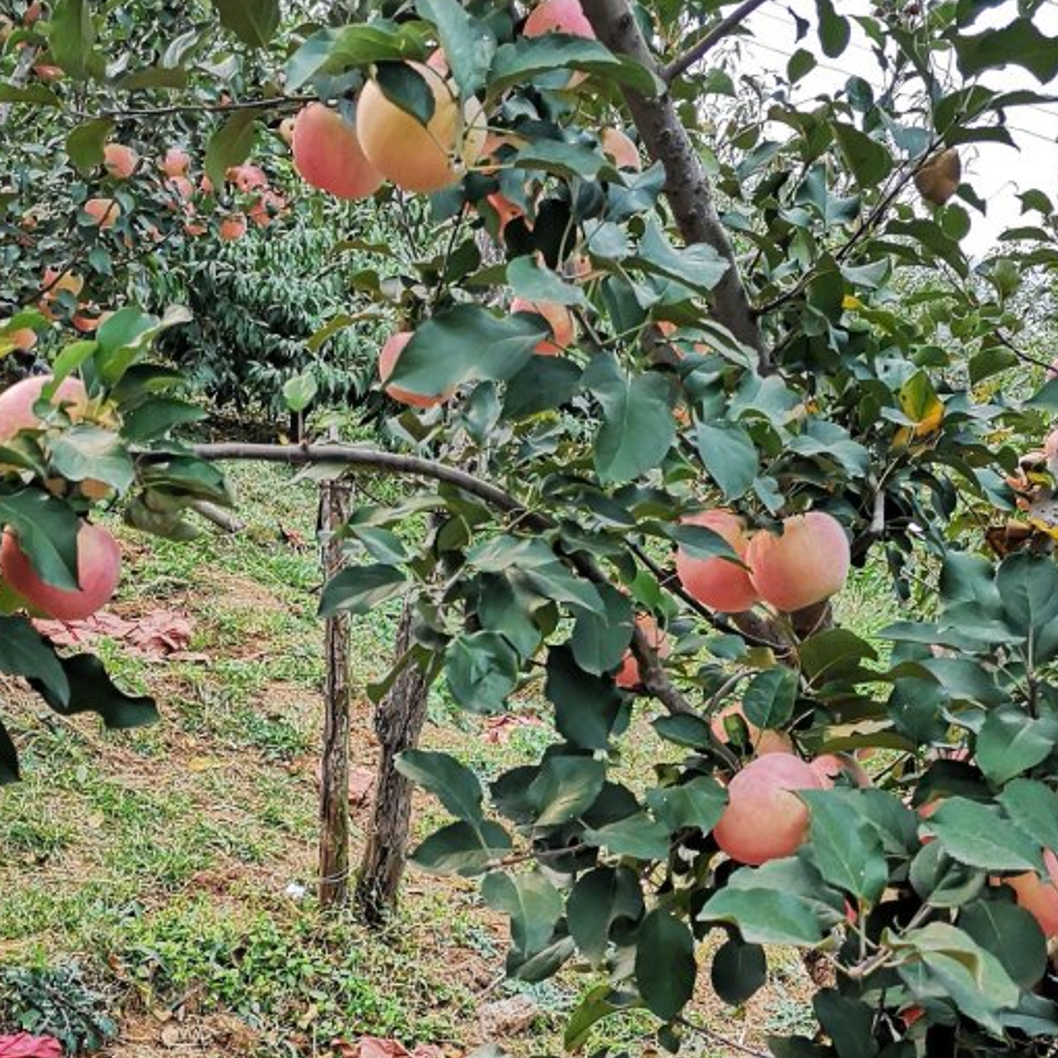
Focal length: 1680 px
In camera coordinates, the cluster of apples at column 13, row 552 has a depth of one hundred fourteen centimetres.
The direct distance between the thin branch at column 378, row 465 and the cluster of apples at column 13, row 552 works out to twenty-eight centimetres.
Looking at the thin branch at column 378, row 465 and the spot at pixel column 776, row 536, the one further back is the spot at pixel column 776, row 536.
